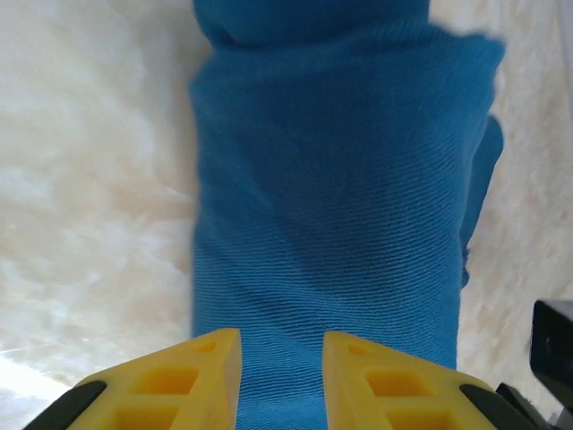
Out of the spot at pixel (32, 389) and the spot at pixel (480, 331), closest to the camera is the spot at pixel (32, 389).
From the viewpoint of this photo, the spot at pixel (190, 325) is 197 mm away.
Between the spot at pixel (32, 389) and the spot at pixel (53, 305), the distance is 42 mm.
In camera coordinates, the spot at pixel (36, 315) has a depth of 156 mm.
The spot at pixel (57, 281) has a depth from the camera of 157 mm.
